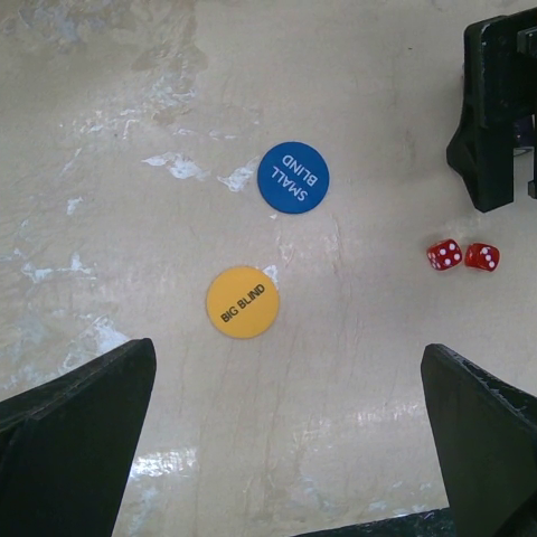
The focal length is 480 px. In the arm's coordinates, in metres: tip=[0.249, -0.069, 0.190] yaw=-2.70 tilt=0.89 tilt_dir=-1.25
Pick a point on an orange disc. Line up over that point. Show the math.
Orange disc: at (242, 302)
Where the gripper would land: (259, 316)
Offset right in the image ≈ -0.012 m
Offset up in the image ≈ 0.010 m
Image right, in the arm's axes = (cos(yaw), sin(yaw)) = (cos(-2.70), sin(-2.70)) = (-0.904, -0.427)
Image up, in the arm's axes = (-sin(yaw), cos(yaw)) = (0.427, -0.904)
Move = offset right * image right + offset up * image up = -0.012 * (-0.904, -0.427) + 0.010 * (0.427, -0.904) = (0.015, -0.004) m
Target = tip + move = (0.249, -0.069) + (0.015, -0.004) = (0.264, -0.073) m
Length of the move = sqrt(0.015^2 + (-0.004)^2) = 0.016 m
Already lined up (within 0.02 m)? 0.016 < 0.02, so yes
